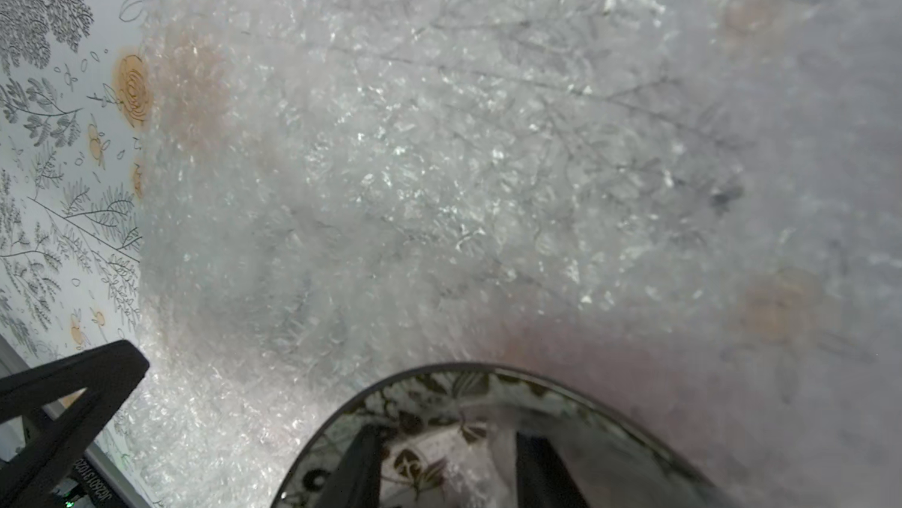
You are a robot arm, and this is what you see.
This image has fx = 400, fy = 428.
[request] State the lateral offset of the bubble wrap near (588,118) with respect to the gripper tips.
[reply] Right by 1.3in.
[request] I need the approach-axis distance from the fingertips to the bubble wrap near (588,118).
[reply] About 1.2in.
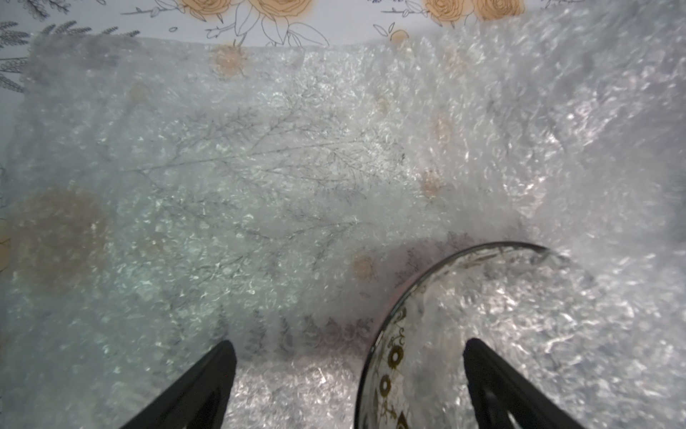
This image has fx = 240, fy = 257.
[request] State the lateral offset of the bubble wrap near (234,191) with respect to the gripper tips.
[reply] Left by 2.4in.
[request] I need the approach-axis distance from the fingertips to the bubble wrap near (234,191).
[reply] About 2.4in.
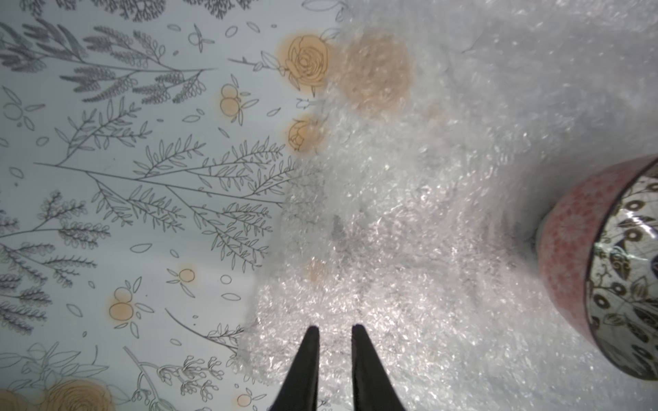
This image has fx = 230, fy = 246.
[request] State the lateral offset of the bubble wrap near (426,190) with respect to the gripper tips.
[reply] Right by 2.4in.
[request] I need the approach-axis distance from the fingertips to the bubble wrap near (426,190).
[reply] About 3.1in.
